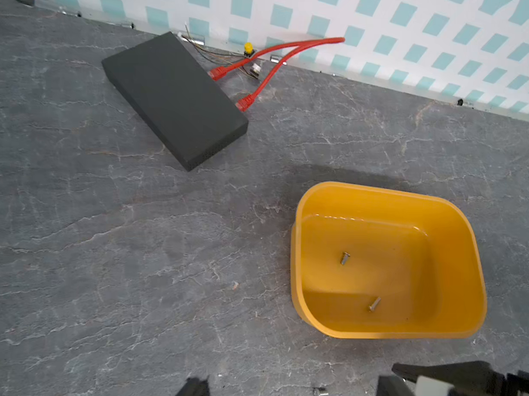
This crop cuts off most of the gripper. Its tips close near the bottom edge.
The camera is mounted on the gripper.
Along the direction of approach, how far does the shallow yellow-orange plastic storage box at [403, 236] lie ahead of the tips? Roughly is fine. 31cm
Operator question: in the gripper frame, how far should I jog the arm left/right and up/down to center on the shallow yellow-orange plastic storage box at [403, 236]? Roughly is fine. right 17cm / down 11cm
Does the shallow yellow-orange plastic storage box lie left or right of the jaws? right
